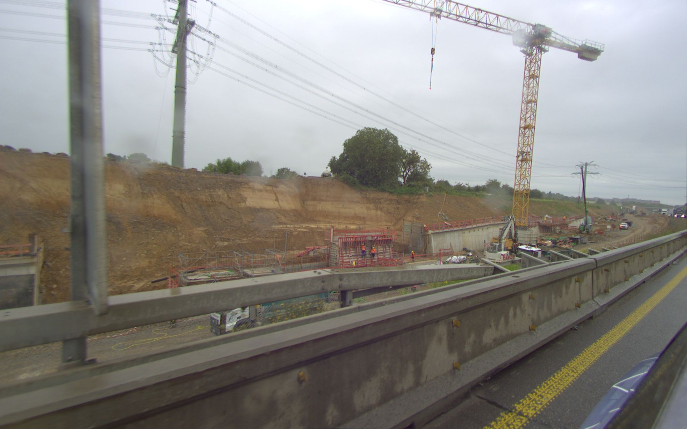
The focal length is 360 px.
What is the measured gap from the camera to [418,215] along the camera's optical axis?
64869 millimetres

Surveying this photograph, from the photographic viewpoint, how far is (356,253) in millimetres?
47438

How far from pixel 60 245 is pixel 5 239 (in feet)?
24.1

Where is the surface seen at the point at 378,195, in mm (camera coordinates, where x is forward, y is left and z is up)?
(78558, -8666, 3298)

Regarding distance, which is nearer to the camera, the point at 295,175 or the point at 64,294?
the point at 64,294

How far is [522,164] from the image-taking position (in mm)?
56487

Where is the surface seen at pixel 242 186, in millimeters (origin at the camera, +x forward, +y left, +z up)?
(66400, 18115, 4304)

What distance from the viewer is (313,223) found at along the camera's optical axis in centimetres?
6775

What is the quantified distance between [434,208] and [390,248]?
73.5 ft

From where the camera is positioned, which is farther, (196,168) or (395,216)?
(395,216)

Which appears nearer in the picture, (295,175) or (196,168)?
(196,168)

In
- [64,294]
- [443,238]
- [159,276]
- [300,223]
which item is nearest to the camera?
[64,294]

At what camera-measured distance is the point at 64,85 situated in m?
1.72

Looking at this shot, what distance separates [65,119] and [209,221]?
56980 millimetres

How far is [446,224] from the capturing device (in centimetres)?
6524

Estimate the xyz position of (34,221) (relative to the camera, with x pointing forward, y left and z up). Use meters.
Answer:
(36.59, 31.32, -1.09)

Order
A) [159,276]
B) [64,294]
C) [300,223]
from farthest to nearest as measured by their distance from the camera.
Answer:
[300,223] > [159,276] > [64,294]

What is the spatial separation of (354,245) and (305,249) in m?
11.0

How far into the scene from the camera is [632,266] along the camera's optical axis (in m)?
6.97

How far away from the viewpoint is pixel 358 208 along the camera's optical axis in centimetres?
7480

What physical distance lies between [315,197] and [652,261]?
69432 millimetres

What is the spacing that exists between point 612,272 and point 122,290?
1594 inches

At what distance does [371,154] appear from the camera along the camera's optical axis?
79.2m
